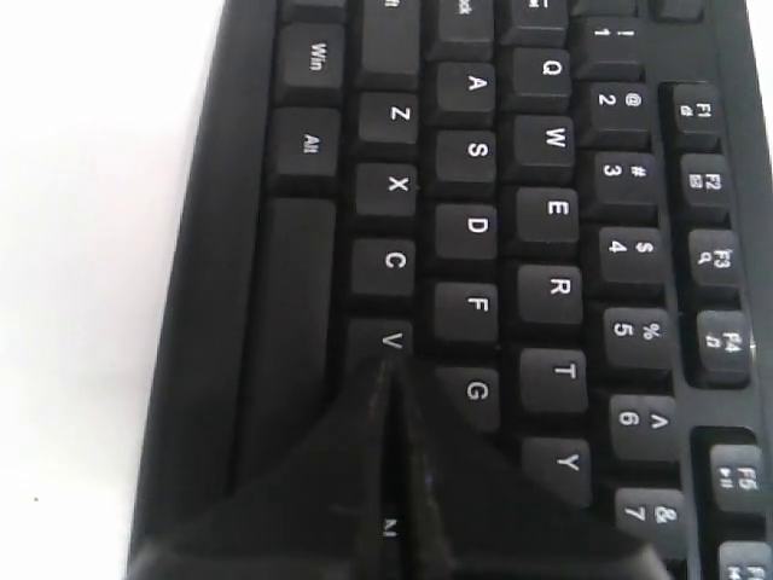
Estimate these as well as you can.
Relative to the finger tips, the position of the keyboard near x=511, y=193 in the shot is higher.
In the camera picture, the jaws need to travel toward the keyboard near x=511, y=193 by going up.
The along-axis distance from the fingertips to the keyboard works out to 39 mm.
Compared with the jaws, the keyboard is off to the right.
